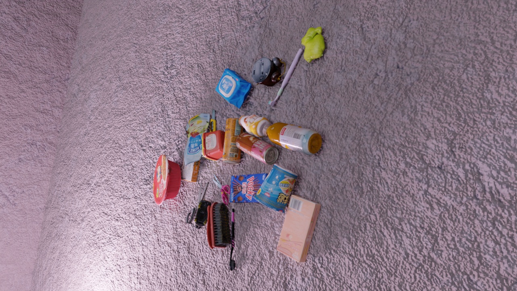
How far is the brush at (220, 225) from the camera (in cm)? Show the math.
Edge pixels: (216, 202), (219, 247)
Real size parallel to the image plane ~ 14.5 cm
Apparent size = sqrt((219 - 216)**2 + (247 - 202)**2) = 45 px
Focal length ~ 370 px
Depth = focal length * real size / apparent size = 370 * 14.5 / 45 = 119.2 cm
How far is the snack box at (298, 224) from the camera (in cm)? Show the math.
Edge pixels: (305, 199), (289, 257)
Real size parallel to the image plane ~ 15.9 cm
Apparent size = sqrt((305 - 289)**2 + (257 - 199)**2) = 60 px
Depth = focal length * real size / apparent size = 370 * 15.9 / 60 = 98.0 cm
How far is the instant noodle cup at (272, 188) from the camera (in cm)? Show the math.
Edge pixels: (285, 168), (267, 206)
Real size parallel to the image plane ~ 11.5 cm
Apparent size = sqrt((285 - 267)**2 + (206 - 168)**2) = 42 px
Depth = focal length * real size / apparent size = 370 * 11.5 / 42 = 101.3 cm
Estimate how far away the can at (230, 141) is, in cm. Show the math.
Edge pixels: (234, 118), (230, 163)
Real size parallel to the image plane ~ 14.8 cm
Apparent size = sqrt((234 - 230)**2 + (163 - 118)**2) = 45 px
Depth = focal length * real size / apparent size = 370 * 14.8 / 45 = 121.7 cm
